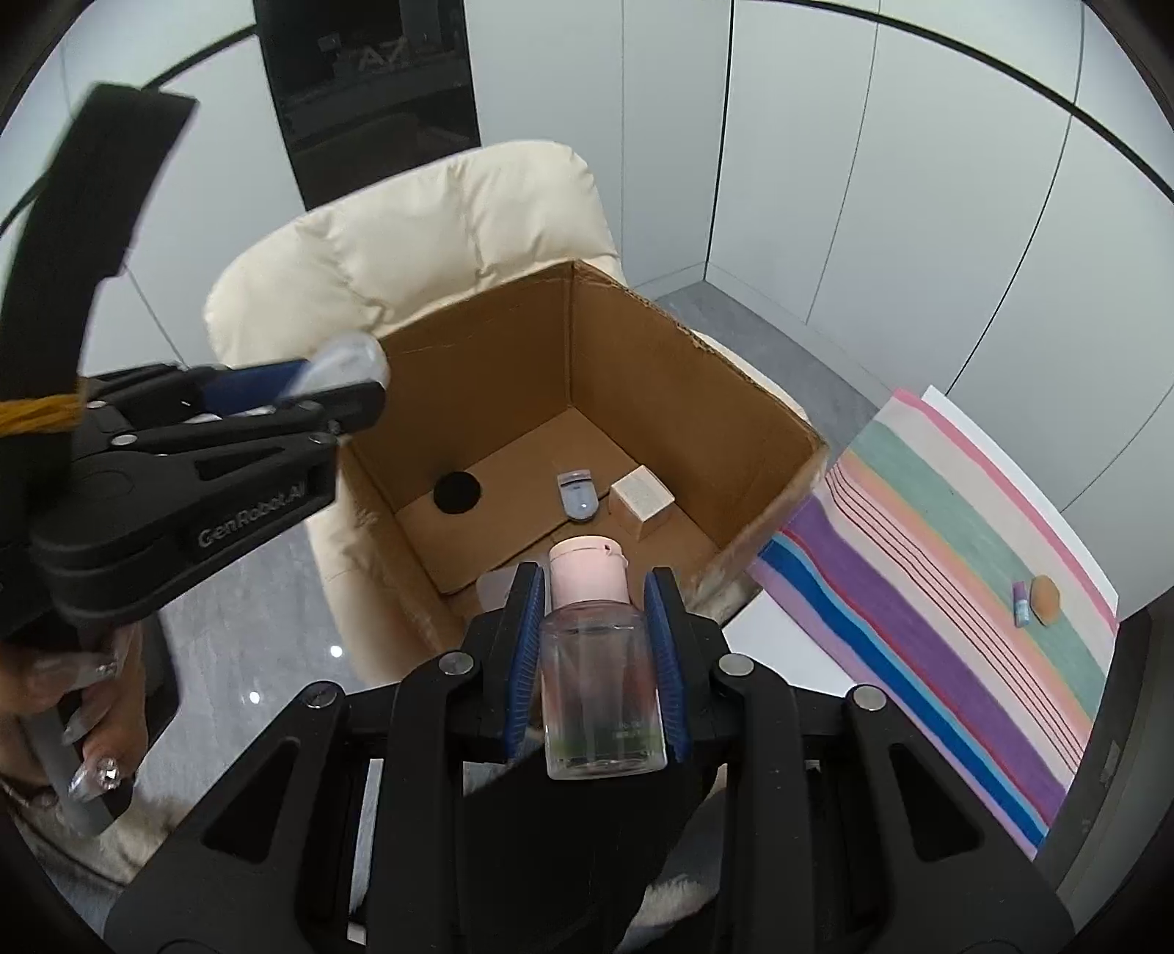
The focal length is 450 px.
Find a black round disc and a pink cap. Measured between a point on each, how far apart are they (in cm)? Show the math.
Black round disc: pixel (456, 492), depth ~ 49.3 cm
Pink cap: pixel (588, 573), depth ~ 11.1 cm
Difference in the image plane ~ 14.9 cm
Depth difference = 49.3 - 11.1 = 38.2 cm
Distance = sqrt(difference in the image plane**2 + depth difference**2) = sqrt(14.9**2 + 38.2**2) = 41.0 cm
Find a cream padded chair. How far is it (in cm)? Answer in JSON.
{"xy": [439, 213], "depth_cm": 45.5}
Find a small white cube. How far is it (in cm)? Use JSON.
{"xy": [642, 501], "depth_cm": 43.7}
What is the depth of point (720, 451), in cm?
38.4
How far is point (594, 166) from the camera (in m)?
0.922
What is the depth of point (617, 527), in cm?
47.7
